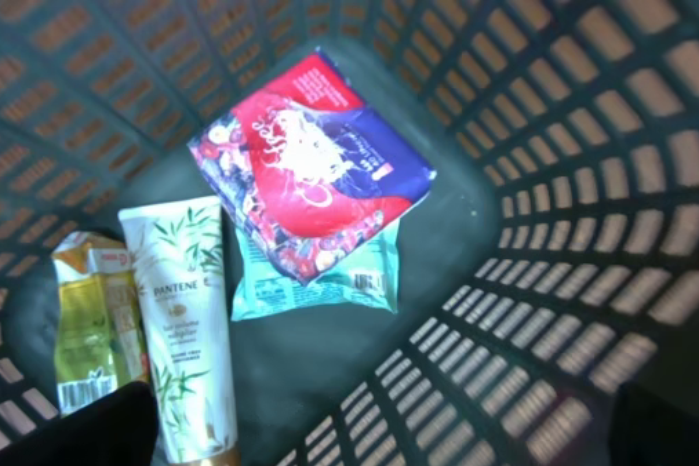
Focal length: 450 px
Would shifting the gripper to the left, as the camera sees it, shrink its sideways misalignment with the white tube?

yes

Which side edge, left or right, would the packet seen at (102, 363) leave the frame through if it took the shortest horizontal path out?

left

If a rail moved the gripper sideways until it reached the white tube, would it carry the gripper right or left in the camera image?

left

